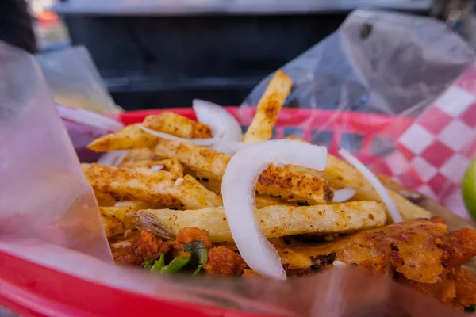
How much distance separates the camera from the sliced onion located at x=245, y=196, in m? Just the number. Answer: 0.155
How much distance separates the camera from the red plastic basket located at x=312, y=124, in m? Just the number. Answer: 0.266
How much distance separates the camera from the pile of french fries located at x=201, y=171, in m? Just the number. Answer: 0.180
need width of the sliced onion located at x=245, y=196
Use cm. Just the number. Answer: 3.1
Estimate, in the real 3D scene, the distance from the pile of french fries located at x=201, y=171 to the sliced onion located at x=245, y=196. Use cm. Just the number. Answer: 3.0
